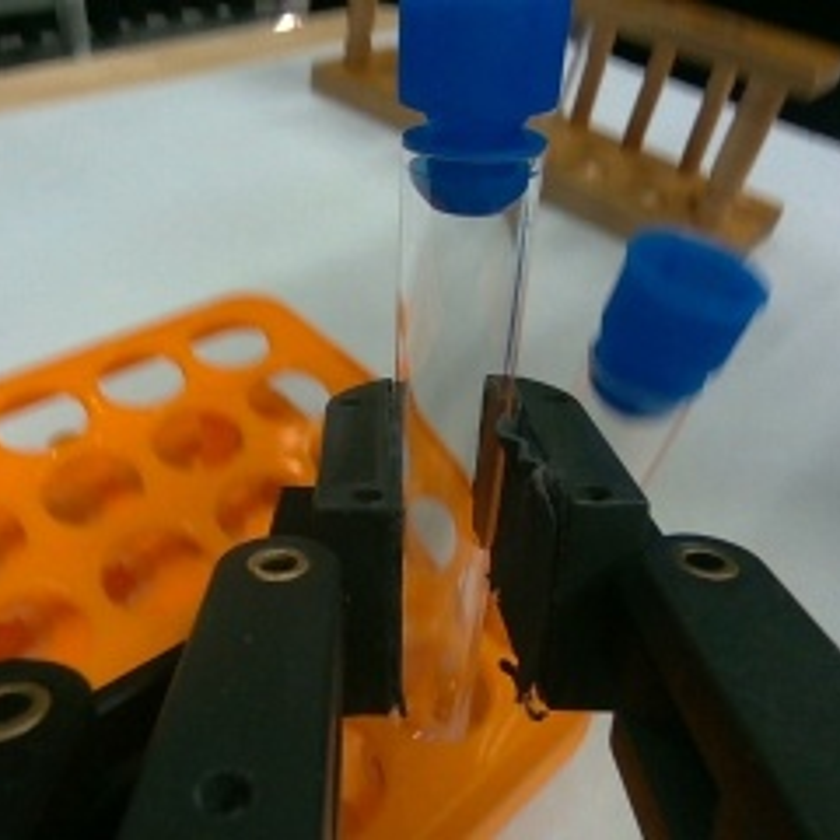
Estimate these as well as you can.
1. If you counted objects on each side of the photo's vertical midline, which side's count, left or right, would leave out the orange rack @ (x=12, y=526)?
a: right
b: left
a
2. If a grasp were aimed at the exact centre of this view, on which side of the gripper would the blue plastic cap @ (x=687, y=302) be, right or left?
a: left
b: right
b
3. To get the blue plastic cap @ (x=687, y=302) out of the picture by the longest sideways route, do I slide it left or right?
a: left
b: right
a
